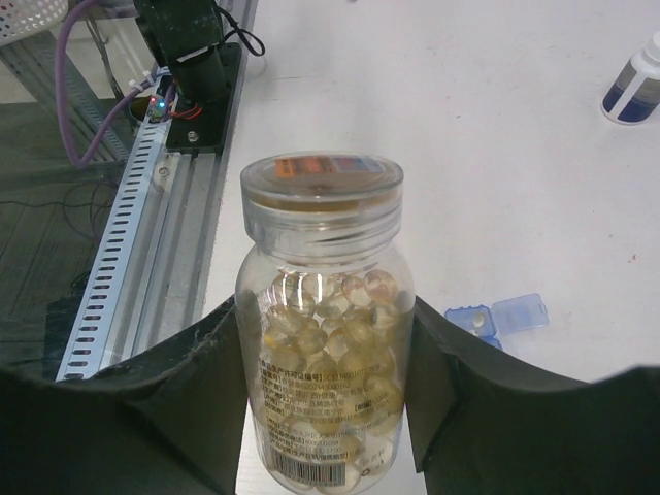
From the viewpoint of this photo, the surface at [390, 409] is 0.112 m away.
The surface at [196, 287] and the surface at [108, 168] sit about 0.782 m from each other.
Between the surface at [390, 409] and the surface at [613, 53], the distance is 0.615 m.
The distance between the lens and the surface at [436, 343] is 0.092 m.
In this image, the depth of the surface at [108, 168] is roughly 1.003 m.
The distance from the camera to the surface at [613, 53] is 0.518 m.
